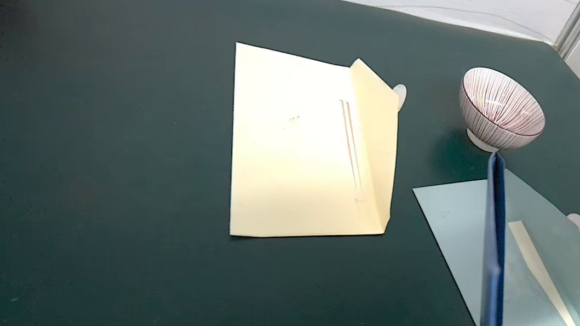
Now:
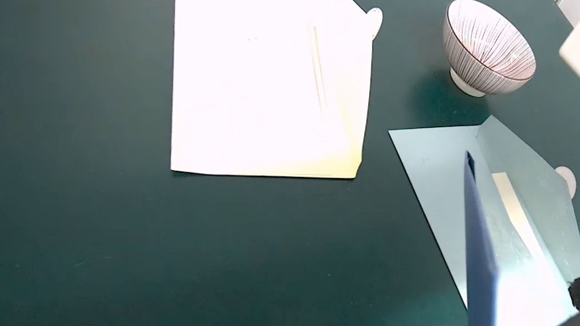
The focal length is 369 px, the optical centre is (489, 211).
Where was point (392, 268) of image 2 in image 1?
[419, 315]
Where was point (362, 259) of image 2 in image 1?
[391, 309]
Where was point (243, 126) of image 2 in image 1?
[289, 193]
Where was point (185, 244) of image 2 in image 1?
[241, 300]
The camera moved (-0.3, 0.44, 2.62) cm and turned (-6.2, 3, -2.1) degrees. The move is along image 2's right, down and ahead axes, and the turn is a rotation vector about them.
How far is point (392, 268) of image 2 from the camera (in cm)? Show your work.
Same point in image 1: (419, 315)
Lens distortion: small, but non-square pixels can throw off triangulation
Depth: about 26.6 cm
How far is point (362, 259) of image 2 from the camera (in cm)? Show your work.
Same point in image 1: (391, 309)
Lens distortion: small, but non-square pixels can throw off triangulation
Depth: about 25.7 cm
